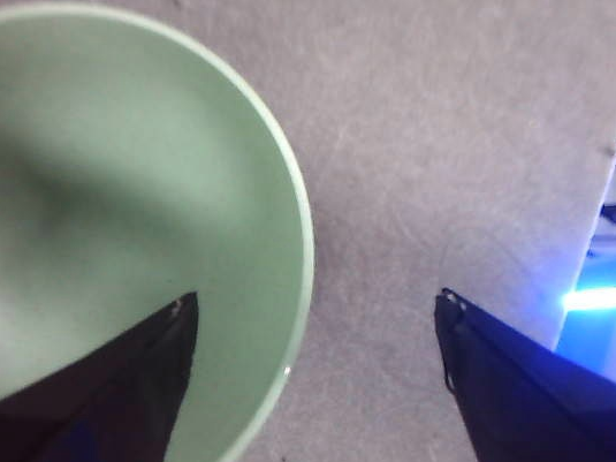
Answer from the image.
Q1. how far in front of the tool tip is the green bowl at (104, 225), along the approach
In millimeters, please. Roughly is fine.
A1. 105

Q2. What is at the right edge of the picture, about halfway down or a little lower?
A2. A glowing blue light

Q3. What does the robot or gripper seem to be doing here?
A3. It seems to be positioning its open fingers near the rim of a bowl, perhaps to grasp it.

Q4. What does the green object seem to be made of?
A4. It looks like smooth plastic or glazed ceramic, though the blur makes it hard to tell which.

